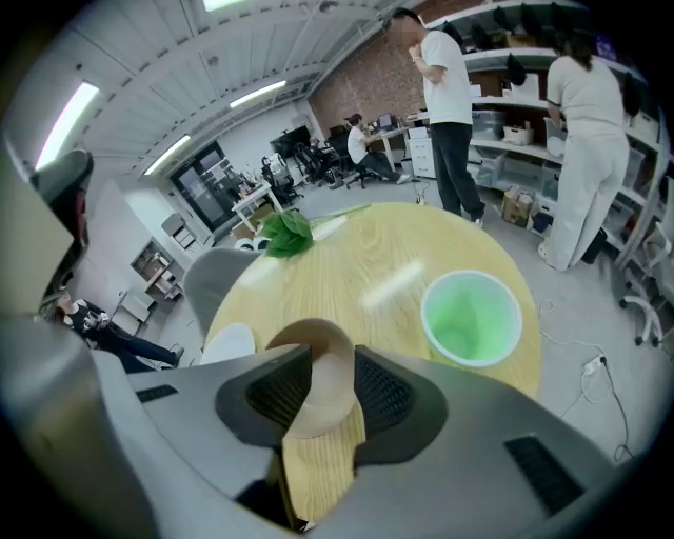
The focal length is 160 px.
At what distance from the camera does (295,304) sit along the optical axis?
0.888 ft

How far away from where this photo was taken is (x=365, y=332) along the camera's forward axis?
192mm

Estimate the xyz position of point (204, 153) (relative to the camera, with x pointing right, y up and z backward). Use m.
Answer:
(-3.711, 3.255, -3.186)

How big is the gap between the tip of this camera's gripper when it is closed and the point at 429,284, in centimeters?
16.7

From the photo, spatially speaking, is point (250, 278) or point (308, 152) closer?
point (250, 278)

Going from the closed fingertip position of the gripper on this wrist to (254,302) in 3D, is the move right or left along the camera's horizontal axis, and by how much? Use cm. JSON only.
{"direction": "left", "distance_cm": 16.8}

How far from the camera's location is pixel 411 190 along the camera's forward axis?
1957 mm

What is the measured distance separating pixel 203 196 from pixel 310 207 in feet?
12.46

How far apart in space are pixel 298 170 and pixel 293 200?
1.60m

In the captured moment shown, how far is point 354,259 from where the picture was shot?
292mm

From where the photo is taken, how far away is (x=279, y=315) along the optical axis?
10.56 inches

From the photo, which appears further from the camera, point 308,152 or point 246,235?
point 308,152

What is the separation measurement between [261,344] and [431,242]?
1.097 ft

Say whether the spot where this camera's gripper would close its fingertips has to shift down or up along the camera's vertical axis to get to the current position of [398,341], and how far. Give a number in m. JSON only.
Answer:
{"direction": "down", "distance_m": 0.033}

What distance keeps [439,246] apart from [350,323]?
18.8cm

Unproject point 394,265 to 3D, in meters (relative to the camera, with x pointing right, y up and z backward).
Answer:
(0.095, 0.002, -0.246)

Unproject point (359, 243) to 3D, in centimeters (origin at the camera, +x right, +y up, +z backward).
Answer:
(5.0, 4.8, -31.9)

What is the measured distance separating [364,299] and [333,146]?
3125 millimetres

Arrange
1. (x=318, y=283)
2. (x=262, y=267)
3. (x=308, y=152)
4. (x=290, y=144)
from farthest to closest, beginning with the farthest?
(x=290, y=144) > (x=308, y=152) > (x=262, y=267) > (x=318, y=283)

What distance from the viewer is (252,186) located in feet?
8.70

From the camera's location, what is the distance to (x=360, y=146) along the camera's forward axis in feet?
7.05

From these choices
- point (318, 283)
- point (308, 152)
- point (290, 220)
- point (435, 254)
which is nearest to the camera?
point (435, 254)

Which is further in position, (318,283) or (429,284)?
(318,283)

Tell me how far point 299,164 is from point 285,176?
1795 mm

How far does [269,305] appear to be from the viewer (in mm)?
295

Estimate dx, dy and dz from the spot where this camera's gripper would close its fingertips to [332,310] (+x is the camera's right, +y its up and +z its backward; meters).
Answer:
(0.003, -0.011, -0.128)

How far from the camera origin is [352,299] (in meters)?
0.23
